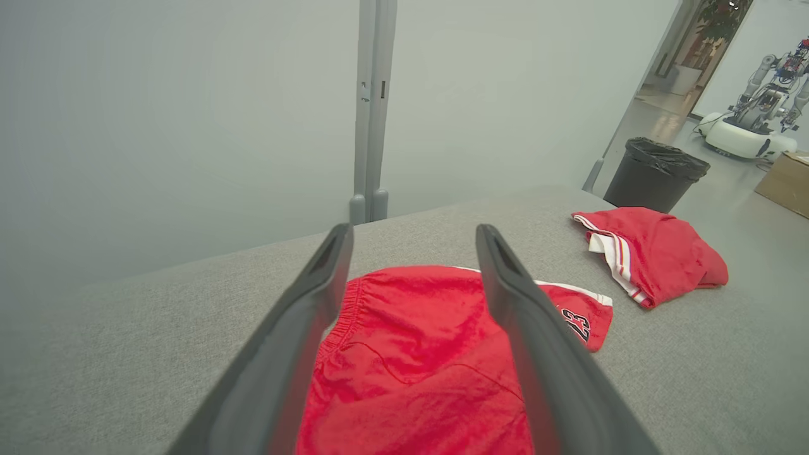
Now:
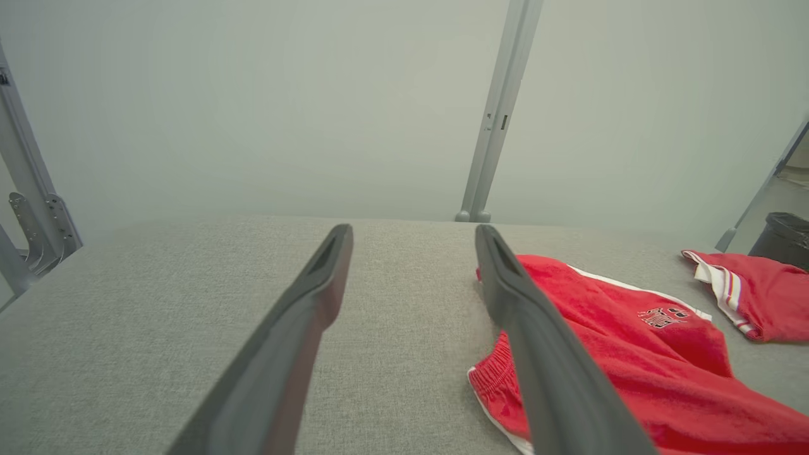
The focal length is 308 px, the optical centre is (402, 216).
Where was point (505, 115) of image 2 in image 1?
[383, 81]
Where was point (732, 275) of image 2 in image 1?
[620, 241]
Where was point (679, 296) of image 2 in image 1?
[577, 275]
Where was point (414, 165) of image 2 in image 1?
[286, 156]
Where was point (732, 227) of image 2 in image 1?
[600, 158]
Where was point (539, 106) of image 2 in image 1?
[418, 66]
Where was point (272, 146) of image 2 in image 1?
[70, 168]
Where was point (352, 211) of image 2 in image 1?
[221, 224]
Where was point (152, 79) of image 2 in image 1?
out of view
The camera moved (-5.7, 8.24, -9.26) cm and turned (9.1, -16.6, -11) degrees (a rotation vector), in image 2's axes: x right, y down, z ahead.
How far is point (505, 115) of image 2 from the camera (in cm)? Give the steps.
Same point in image 1: (383, 81)
Lens distortion: small
Corrected for the turn = (383, 81) rotated by (-9.1, 16.6, 11) degrees = (493, 140)
Disparity in y = 140 − 115 = 25 px
Pixels from centre = 140 − 216 = -76 px
Depth = (focal length × move down − pixels from centre × move ahead) / disparity = (308 × 8.24 − (-76) × (-9.26)) / 25 = (2537.92 − 703.76) / 25 = 1834.16 / 25 = 73.4 cm
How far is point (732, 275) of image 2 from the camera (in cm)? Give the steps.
Same point in image 1: (620, 241)
Lens distortion: too large to triangulate
Depth ≈ 40.6 cm
